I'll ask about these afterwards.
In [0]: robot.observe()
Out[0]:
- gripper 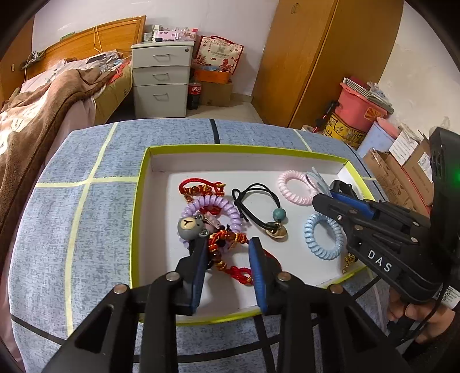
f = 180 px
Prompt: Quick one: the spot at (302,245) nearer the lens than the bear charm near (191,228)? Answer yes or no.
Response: No

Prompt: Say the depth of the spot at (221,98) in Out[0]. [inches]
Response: Close to 52.1 inches.

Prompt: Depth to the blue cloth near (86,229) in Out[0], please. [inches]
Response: The blue cloth near (86,229) in Out[0] sits about 4.8 inches away.

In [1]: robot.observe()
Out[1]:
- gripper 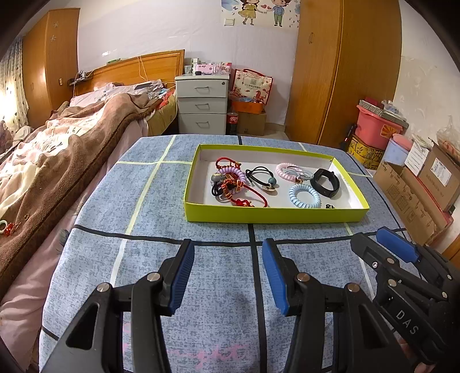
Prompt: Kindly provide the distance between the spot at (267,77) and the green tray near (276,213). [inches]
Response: Straight line: 60.9 inches.

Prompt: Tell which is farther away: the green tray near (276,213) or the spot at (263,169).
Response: The spot at (263,169).

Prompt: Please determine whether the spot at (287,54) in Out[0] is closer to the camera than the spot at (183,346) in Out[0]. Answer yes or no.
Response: No

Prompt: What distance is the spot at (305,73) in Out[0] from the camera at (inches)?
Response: Close to 27.9 inches.

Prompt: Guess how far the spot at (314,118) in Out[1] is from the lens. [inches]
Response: It's roughly 39.6 inches from the lens.

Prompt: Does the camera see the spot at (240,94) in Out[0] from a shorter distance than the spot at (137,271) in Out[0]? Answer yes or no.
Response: No

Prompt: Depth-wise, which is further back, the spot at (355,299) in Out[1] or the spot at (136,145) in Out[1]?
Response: Looks like the spot at (136,145) in Out[1].

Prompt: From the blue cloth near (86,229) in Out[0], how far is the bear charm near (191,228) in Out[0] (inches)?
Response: Straight line: 4.0 inches.

